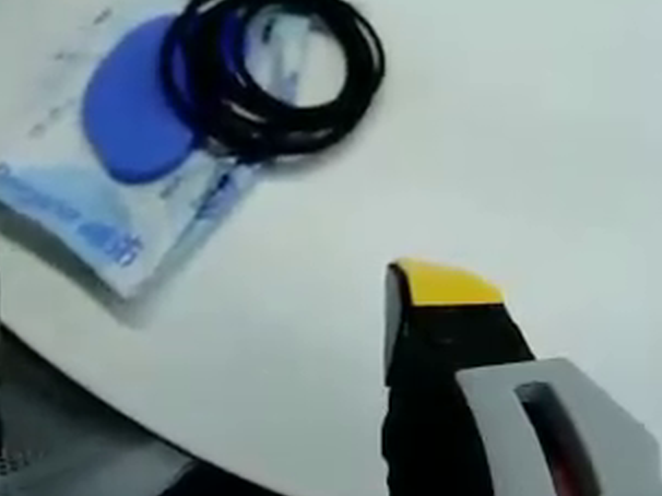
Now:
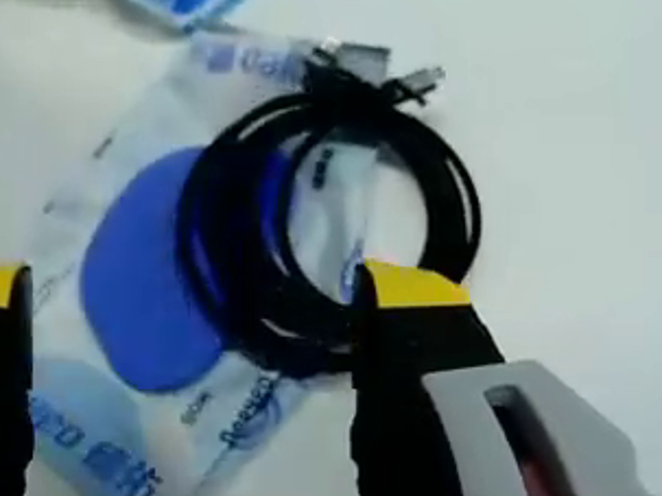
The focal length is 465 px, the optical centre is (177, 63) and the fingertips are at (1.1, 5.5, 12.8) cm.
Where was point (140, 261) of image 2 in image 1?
[130, 88]
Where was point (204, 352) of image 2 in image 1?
[178, 148]
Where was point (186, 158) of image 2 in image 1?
[167, 19]
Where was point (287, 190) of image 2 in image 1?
[243, 36]
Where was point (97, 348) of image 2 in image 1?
[92, 156]
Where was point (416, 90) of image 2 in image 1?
out of view
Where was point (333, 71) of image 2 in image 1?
out of view
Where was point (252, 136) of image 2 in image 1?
[218, 5]
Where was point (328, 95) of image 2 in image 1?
out of view
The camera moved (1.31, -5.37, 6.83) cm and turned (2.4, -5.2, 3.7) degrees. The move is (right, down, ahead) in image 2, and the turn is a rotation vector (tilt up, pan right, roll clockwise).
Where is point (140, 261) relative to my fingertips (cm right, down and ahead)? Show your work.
Match in image 1: (130, 88)
Lens distortion: too large to triangulate
Depth by eye ≈ 16.8 cm
Right of the camera ≈ -1.4 cm
Down from the camera ≈ 7.7 cm
From the fingertips = (right, down, depth) − fingertips = (-1.4, 7.7, 16.8) − (1.1, 5.5, 12.8) = (-2.5, 2.2, 4.0) cm
Is that point where the fingertips would close? no
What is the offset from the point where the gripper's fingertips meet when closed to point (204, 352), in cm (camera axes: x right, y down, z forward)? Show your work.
Match in image 1: (178, 148)
Lens distortion: too large to triangulate
Depth by eye ≈ 13.6 cm
Right of the camera ≈ 0.9 cm
Down from the camera ≈ 9.9 cm
From the fingertips = (right, down, depth) − fingertips = (0.9, 9.9, 13.6) − (1.1, 5.5, 12.8) = (-0.2, 4.4, 0.8) cm
Is that point where the fingertips would close? no
